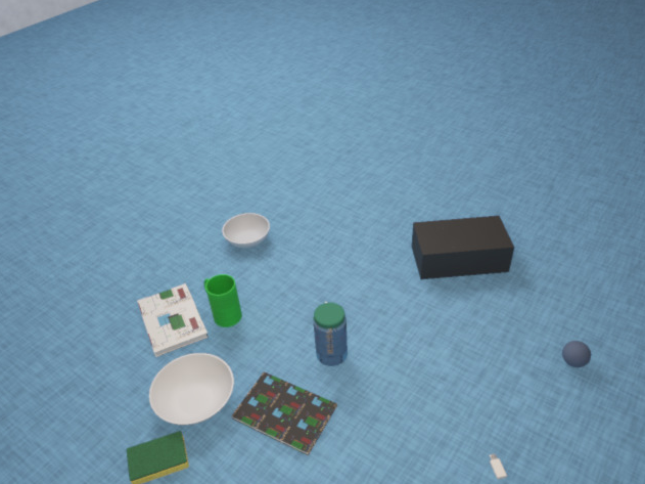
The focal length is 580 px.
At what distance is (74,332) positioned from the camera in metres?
1.389

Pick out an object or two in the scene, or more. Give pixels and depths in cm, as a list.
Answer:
- ball (577, 354): 120.7 cm
- jar (330, 334): 119.7 cm
- bowl (191, 389): 124.3 cm
- book (285, 412): 118.1 cm

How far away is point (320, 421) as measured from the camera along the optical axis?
1.163 m

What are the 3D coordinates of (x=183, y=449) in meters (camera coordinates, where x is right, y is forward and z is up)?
(-0.268, 1.114, -0.401)

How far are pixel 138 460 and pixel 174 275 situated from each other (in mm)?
534

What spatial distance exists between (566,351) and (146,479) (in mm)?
885

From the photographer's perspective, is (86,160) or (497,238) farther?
(86,160)

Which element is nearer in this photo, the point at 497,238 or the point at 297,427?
the point at 297,427

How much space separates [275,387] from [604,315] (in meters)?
0.777

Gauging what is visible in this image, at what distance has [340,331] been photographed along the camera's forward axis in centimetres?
120.3

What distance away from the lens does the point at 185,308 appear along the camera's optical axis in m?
1.406

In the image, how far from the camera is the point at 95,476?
1.109 metres

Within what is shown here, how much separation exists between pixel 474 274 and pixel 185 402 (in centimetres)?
76.2

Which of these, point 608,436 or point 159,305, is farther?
point 159,305

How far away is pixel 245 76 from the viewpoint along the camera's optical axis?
7.893 ft

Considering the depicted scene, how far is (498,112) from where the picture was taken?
2.078 metres

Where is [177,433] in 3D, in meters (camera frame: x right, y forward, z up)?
(-0.287, 1.141, -0.378)

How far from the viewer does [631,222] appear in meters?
1.588
